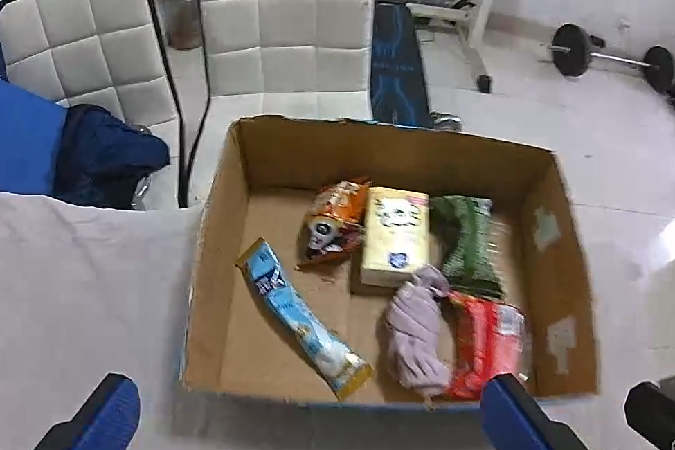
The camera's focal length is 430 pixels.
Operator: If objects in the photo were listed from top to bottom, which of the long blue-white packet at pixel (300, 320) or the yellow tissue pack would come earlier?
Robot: The yellow tissue pack.
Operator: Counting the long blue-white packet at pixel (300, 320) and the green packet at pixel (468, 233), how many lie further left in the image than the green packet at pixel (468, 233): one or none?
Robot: One.
